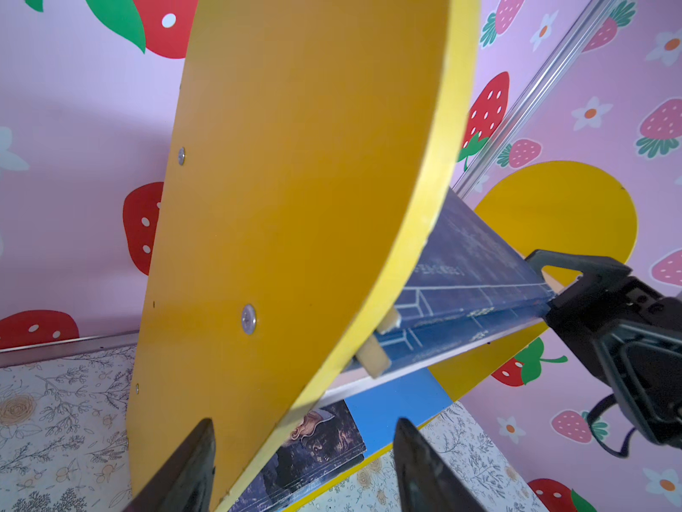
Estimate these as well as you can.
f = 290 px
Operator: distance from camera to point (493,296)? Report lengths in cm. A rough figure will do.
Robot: Point (493,296) sits about 15 cm away.
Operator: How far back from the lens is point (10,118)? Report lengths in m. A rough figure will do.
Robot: About 0.25 m from the camera.
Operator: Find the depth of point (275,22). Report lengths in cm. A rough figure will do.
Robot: The camera is 10 cm from point (275,22).
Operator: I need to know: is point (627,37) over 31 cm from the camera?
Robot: Yes.
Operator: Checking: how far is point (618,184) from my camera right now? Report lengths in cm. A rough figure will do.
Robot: Close to 43 cm.
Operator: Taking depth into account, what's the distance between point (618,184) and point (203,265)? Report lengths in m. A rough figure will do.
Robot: I get 0.52 m.
